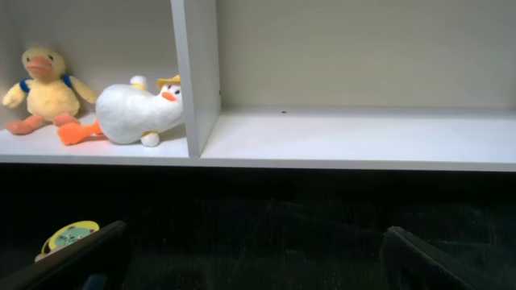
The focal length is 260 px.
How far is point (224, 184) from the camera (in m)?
0.422
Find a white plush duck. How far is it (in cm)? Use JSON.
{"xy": [137, 113], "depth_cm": 31.5}
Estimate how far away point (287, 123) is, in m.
0.407
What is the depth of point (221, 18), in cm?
40.9
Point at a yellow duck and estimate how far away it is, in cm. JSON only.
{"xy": [52, 101], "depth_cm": 38.2}
